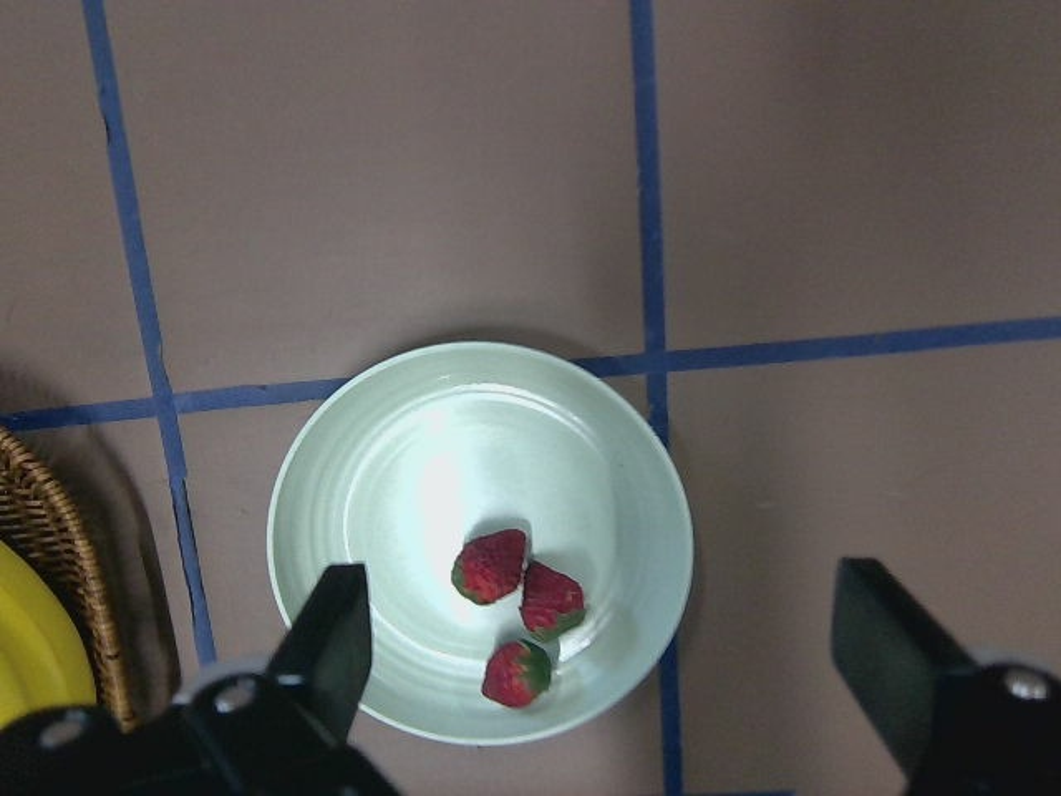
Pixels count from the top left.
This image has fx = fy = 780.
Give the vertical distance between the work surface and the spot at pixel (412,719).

2 centimeters

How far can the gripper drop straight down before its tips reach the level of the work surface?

21 centimeters

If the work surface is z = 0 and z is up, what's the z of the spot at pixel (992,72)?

0 centimeters

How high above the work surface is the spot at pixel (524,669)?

3 centimeters

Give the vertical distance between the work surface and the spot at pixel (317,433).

2 centimeters

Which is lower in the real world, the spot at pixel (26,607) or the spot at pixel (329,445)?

the spot at pixel (329,445)

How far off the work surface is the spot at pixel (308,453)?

2 centimeters

